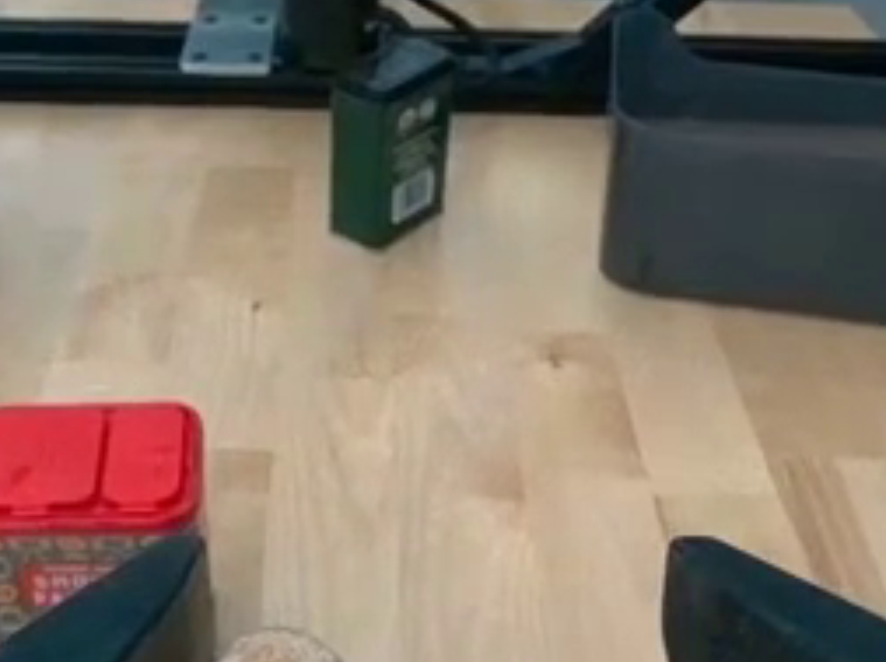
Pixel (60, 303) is zero centimetres above the tabletop.
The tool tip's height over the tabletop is twenty-one centimetres.
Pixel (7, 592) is five centimetres above the tabletop.
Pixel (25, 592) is five centimetres above the tabletop.
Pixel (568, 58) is three centimetres above the tabletop.
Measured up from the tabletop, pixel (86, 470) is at eight centimetres.
